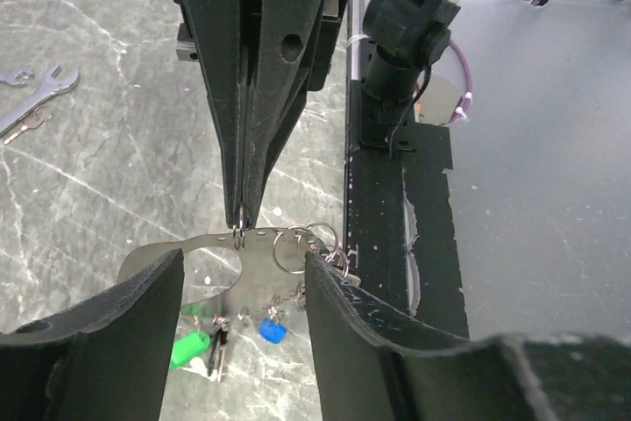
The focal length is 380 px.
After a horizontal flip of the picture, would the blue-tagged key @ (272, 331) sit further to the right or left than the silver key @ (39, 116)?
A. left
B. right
A. left

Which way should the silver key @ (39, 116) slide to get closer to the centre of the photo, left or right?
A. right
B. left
A. right

